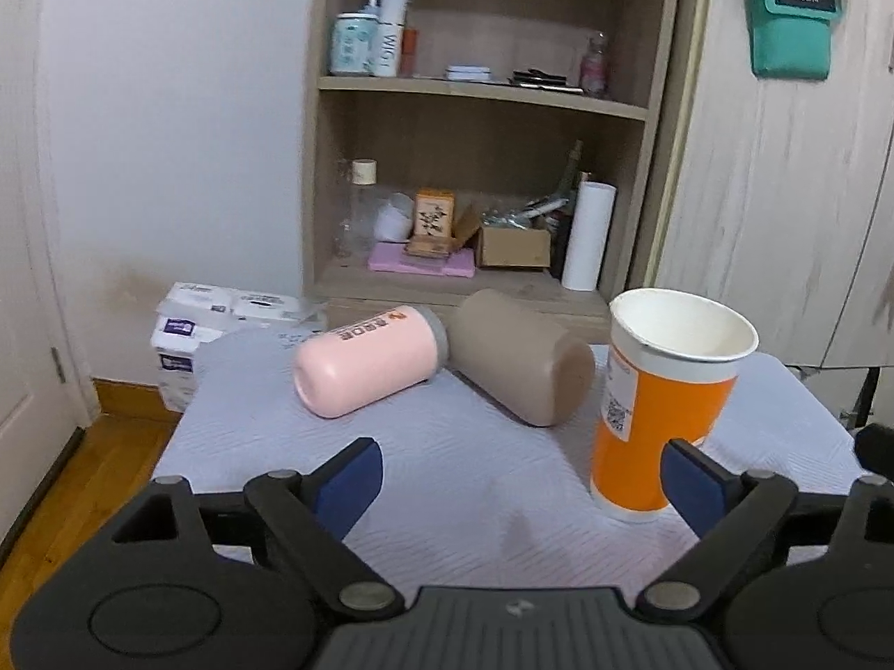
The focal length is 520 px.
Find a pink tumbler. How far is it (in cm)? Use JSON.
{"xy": [349, 367], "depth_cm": 34.5}
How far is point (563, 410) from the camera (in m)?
0.380
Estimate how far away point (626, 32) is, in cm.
74.1
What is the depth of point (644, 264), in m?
0.732
